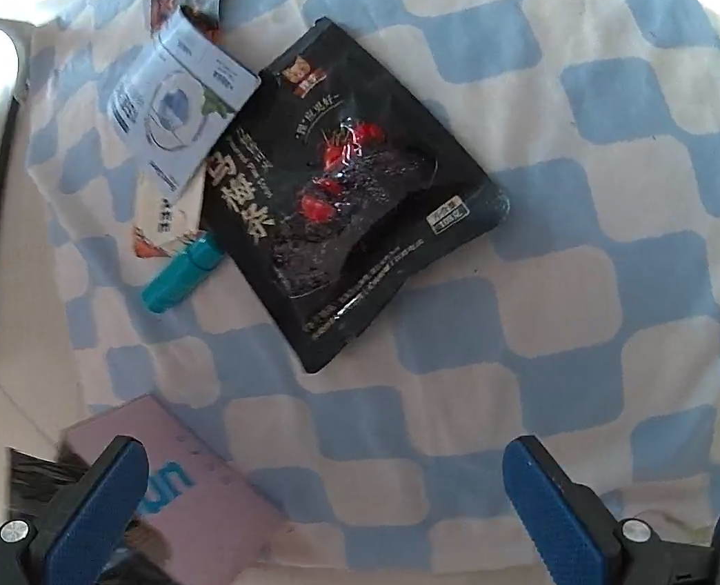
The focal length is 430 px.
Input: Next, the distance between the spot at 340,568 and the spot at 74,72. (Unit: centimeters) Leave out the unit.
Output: 52.5
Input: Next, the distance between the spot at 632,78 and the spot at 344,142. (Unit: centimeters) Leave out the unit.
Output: 18.2
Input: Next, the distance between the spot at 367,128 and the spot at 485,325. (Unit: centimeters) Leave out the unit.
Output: 13.2
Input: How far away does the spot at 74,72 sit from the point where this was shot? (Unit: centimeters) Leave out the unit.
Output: 31.8
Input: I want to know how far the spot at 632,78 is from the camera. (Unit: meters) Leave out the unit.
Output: 0.191
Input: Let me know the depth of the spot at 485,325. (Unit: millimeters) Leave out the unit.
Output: 236
